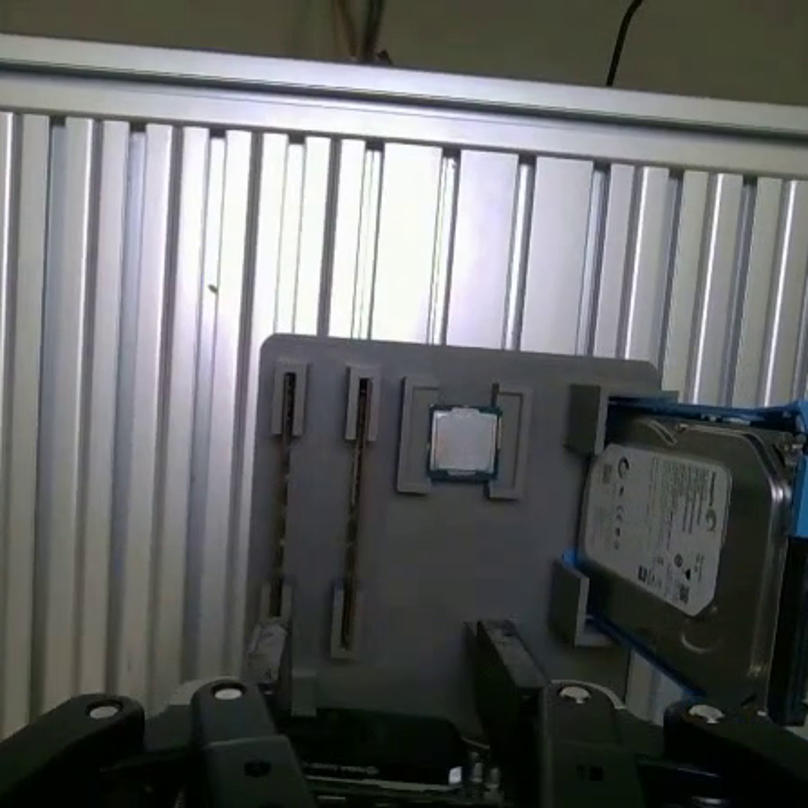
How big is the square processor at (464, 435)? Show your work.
Physical span: about 3.6 cm
Endpoints: (462, 479), (466, 407)
Apparent span = sqrt((466 - 462)^2 + (479 - 407)^2) = 72 px
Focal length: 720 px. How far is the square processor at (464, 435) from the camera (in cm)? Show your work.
Distance from the camera = focal length * physical span / apparent span = 720 * 3.6 / 72 = 36.0 cm
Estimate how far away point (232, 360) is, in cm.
36.7
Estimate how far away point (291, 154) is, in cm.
35.9
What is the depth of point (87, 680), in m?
0.38
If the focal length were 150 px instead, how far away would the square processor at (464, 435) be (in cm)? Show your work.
Distance from the camera = focal length * physical span / apparent span = 150 * 3.6 / 72 = 7.5 cm
